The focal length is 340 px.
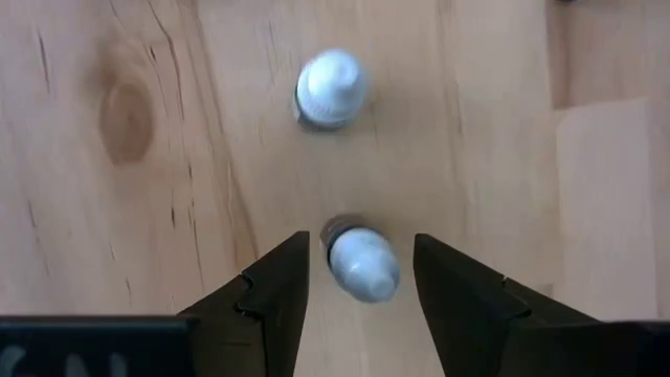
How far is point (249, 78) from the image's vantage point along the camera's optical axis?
0.118 meters

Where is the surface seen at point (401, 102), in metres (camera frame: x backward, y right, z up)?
(-0.128, 0.024, 0.034)

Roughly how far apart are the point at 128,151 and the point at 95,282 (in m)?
0.046

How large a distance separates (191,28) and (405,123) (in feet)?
0.268

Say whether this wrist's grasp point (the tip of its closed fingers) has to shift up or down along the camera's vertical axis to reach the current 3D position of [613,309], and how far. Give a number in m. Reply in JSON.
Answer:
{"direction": "down", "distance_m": 0.034}

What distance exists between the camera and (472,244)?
0.138 meters

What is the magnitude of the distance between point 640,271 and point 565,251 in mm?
40

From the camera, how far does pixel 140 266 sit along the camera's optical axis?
117 millimetres

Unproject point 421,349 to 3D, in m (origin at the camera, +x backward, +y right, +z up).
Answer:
(-0.138, 0.034, -0.065)

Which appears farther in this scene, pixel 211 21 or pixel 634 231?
pixel 634 231

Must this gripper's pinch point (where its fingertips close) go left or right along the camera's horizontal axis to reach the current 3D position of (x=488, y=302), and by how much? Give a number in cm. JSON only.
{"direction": "right", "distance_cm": 1.9}

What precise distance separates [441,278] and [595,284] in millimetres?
110

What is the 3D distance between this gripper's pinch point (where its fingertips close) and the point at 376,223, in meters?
0.021

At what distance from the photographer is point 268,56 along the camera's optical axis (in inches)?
4.65

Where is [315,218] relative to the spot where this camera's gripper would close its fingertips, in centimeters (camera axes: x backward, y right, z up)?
(-1.6, -1.8, 0.9)

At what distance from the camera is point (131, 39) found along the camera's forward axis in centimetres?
11.0

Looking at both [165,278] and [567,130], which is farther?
[567,130]

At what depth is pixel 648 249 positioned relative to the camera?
152mm

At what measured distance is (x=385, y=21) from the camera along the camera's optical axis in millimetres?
124

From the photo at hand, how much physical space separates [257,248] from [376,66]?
3.15 inches

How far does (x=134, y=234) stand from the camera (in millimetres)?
116

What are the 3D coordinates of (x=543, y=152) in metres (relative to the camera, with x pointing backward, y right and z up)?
(-0.139, 0.085, 0.016)

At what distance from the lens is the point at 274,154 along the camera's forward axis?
0.121 meters

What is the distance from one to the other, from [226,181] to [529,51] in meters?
0.127

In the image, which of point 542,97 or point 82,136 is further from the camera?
point 542,97
